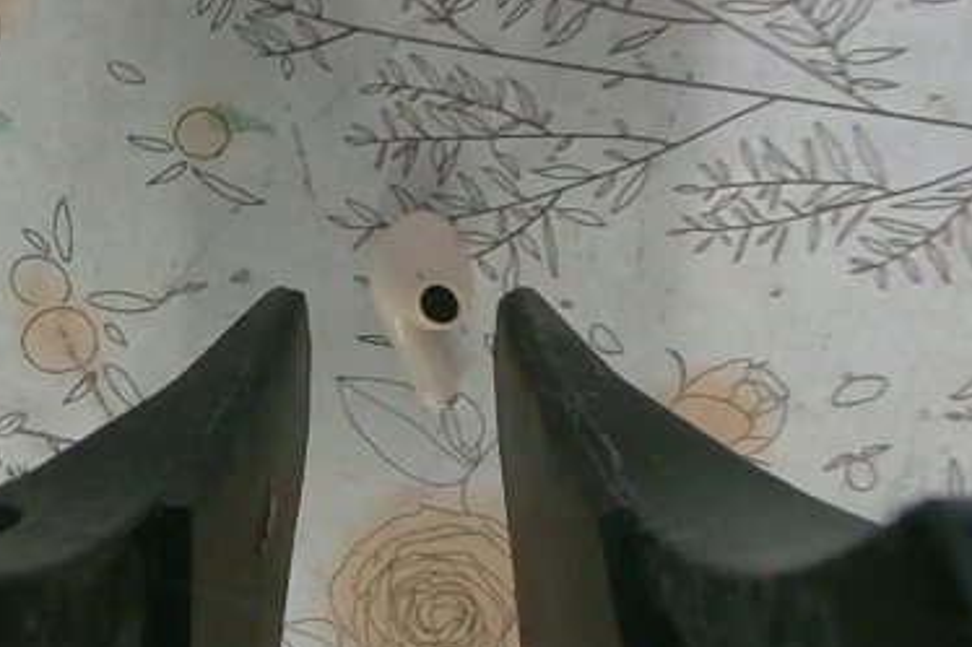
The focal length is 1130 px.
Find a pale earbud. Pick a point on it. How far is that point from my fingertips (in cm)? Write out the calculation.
Where the fingertips would meet: at (399, 315), depth ≈ 14.9 cm
Pale earbud: at (422, 266), depth ≈ 17.4 cm
Ahead = object depth - fingertip depth = 17.4 - 14.9 = 2.5 cm
Right of the fingertips ≈ 0.3 cm
Down from the fingertips ≈ -0.4 cm
Straight-line distance = √(ahead² + right² + down²) = √(2.5² + 0.3² + (-0.4)²) = 2.5 cm
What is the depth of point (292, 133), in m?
0.171
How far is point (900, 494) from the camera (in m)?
0.175
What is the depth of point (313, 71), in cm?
16.9
